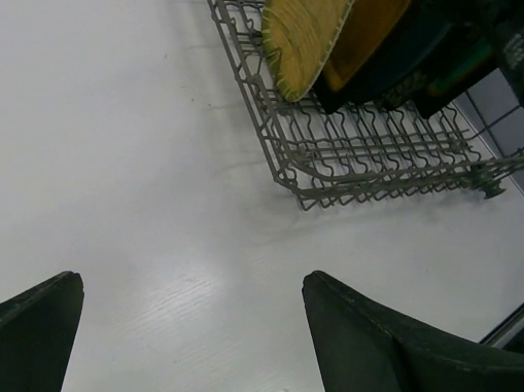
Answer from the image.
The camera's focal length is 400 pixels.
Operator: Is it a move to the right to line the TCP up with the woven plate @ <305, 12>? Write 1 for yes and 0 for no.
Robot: 1
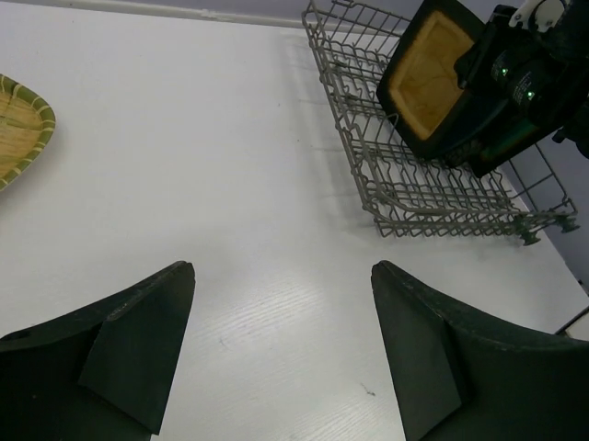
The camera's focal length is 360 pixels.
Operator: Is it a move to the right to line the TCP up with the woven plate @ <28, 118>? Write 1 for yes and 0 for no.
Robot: 0
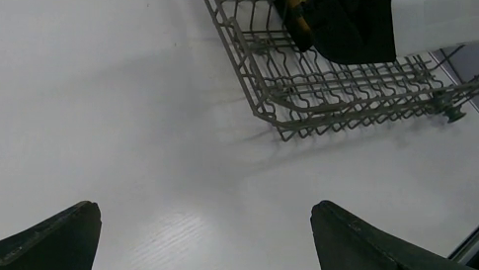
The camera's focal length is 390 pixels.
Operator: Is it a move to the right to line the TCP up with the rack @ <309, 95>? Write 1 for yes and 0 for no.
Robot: 1
